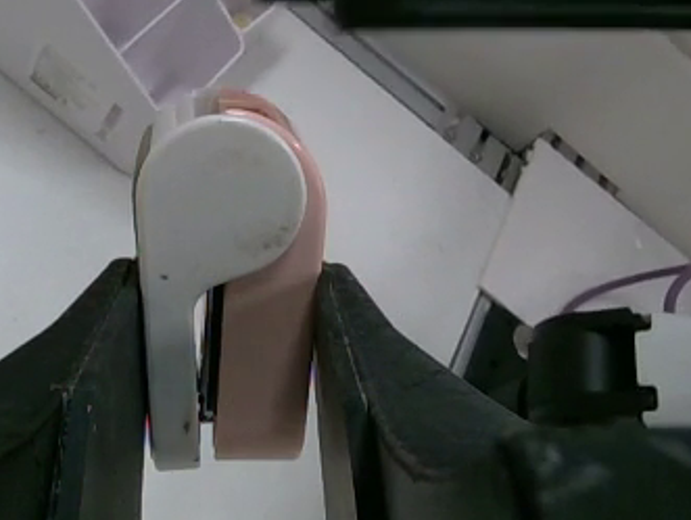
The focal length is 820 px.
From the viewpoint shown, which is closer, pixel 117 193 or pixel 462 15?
pixel 462 15

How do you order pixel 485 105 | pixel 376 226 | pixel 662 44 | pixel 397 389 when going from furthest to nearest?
pixel 485 105, pixel 662 44, pixel 376 226, pixel 397 389

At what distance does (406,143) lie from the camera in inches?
26.33

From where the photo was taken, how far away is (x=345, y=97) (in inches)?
25.68

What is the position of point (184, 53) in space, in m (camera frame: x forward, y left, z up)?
(0.545, 0.110, 0.142)

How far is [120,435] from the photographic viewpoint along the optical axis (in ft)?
0.237

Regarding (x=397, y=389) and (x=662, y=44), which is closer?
(x=397, y=389)

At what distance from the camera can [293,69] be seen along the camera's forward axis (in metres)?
0.635

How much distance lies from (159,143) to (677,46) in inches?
25.45

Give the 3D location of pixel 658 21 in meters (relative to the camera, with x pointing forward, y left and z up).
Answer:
(0.126, -0.048, 0.036)

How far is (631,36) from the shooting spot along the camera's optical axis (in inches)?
26.50

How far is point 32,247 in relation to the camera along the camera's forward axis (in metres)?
0.466

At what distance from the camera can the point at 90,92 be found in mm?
471

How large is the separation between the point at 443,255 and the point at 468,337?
0.065m

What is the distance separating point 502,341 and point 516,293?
0.160 ft

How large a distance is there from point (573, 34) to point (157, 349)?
655 mm

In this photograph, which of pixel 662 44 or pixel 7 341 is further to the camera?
pixel 662 44

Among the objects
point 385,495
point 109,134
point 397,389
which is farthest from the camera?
point 109,134

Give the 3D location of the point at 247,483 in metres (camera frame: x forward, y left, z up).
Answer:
(0.044, 0.005, -0.012)

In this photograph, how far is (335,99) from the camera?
0.647m

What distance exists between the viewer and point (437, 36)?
713mm

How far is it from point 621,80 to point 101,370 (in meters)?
0.682

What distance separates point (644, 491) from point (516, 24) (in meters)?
0.102
